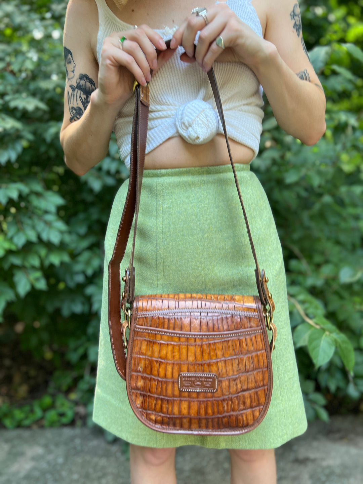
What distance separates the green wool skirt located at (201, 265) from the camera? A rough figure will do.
roughly 1.3 meters
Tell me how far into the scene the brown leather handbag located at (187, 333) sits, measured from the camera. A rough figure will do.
roughly 1.2 meters
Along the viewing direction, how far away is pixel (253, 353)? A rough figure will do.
roughly 1.2 meters
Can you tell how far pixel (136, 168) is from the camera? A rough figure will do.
roughly 1.2 meters
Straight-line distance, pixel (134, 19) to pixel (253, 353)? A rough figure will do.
roughly 0.7 meters
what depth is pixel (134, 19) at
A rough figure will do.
roughly 1.3 meters
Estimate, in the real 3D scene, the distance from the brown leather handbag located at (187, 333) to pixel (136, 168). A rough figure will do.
roughly 0.3 meters
